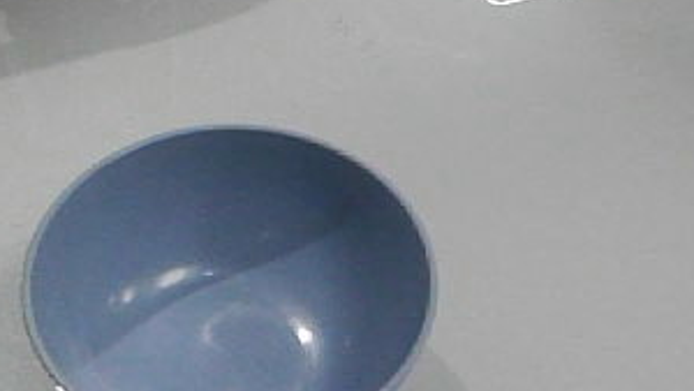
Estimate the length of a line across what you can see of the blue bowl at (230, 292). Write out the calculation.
Physical span: about 13.2 cm
Edges: (21, 291), (433, 291)
Span in the image = 433 - 21 = 412 px
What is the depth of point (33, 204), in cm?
46.4
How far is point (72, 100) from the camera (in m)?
0.50
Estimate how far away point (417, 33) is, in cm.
51.7
